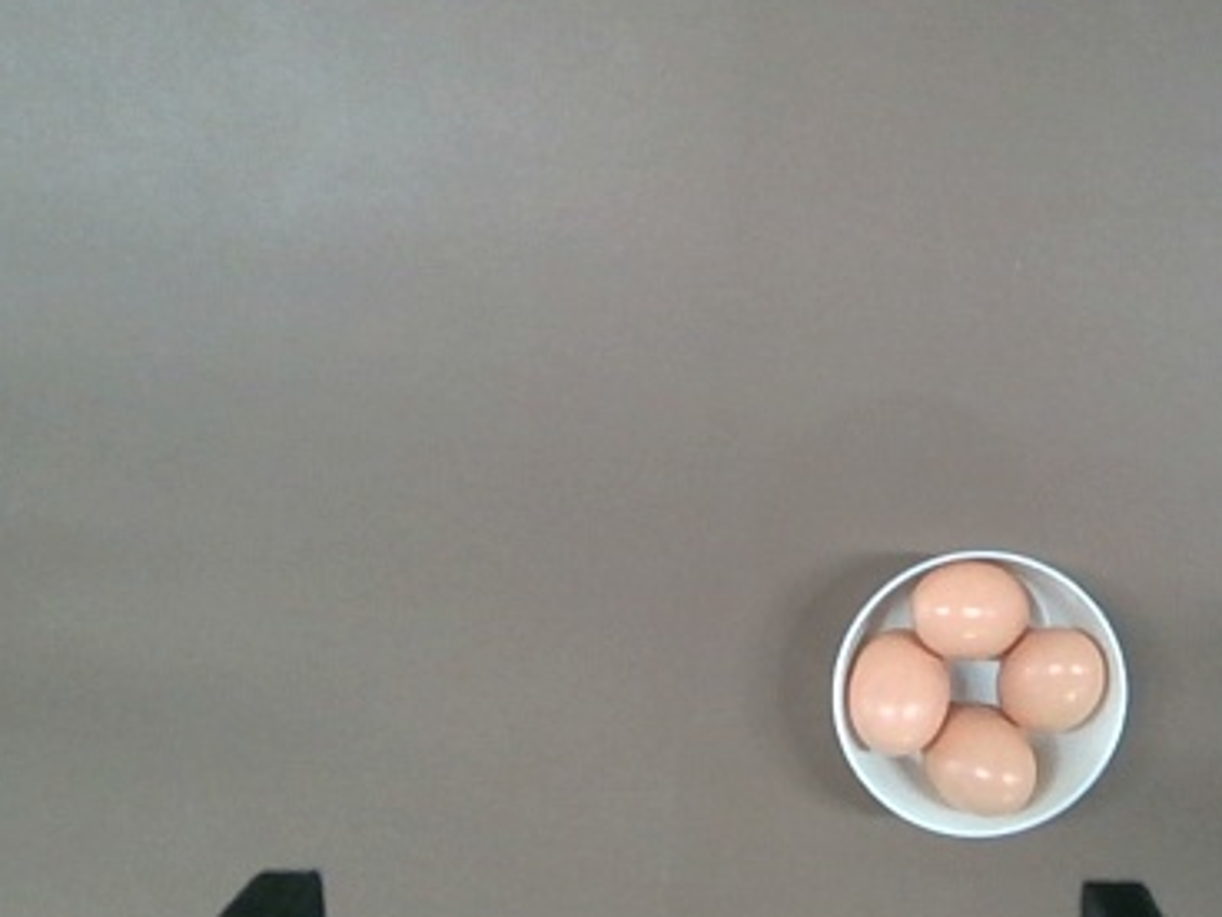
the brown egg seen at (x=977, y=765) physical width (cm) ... 4.4
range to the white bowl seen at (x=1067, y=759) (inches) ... 21.0
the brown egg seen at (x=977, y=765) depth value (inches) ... 19.9
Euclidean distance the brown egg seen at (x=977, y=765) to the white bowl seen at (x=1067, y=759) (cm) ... 5.0
